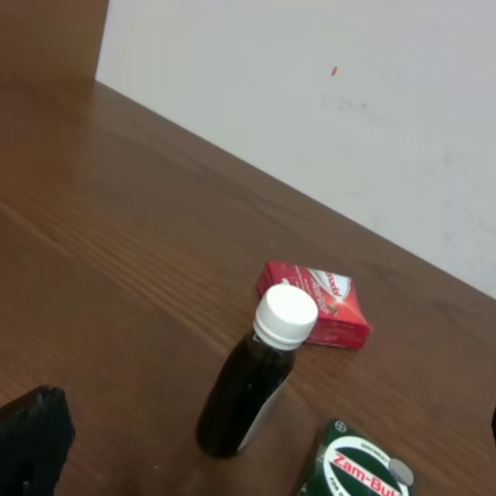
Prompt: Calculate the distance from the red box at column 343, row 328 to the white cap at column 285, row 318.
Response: 17.1 centimetres

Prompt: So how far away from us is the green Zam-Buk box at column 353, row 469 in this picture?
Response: 26.3 centimetres

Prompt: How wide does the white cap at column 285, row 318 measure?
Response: 2.9 centimetres

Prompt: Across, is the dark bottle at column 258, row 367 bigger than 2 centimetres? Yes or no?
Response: yes

